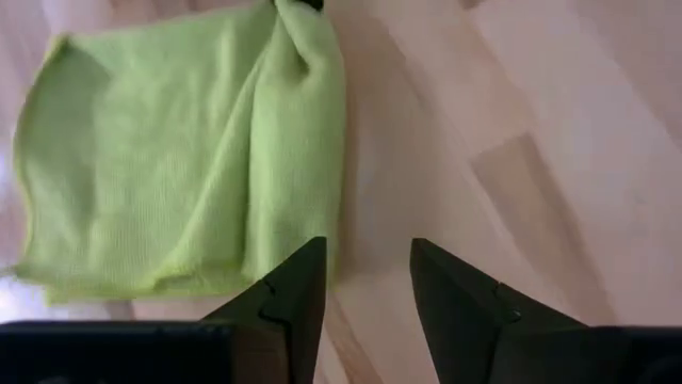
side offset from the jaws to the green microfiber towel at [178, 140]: left by 4.1 inches
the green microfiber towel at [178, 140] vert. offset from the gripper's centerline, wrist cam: up by 0.7 inches
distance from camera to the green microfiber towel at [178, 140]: 7.6 inches
